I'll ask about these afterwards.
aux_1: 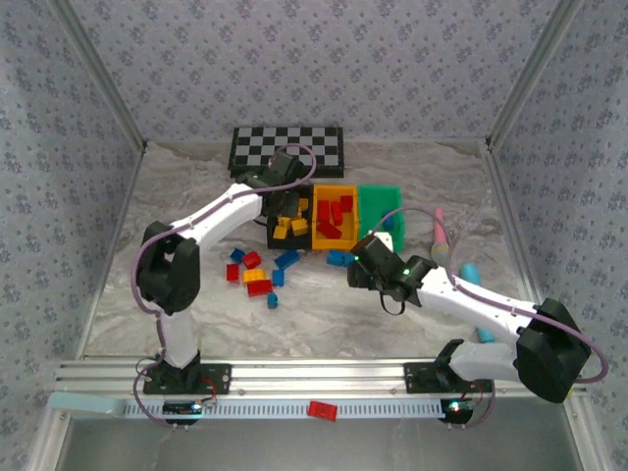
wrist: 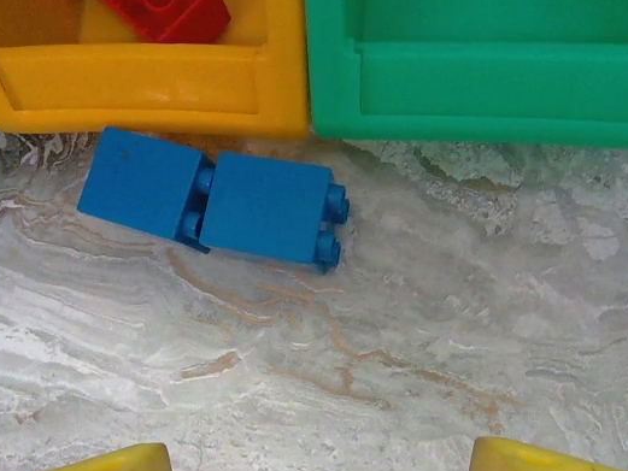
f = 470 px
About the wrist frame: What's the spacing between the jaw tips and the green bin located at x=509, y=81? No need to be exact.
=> Something like 12 centimeters.
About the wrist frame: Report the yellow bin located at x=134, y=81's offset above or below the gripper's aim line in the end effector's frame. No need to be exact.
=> Move 7 centimeters up.
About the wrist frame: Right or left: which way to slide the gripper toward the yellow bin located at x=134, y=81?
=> I'm going with left.
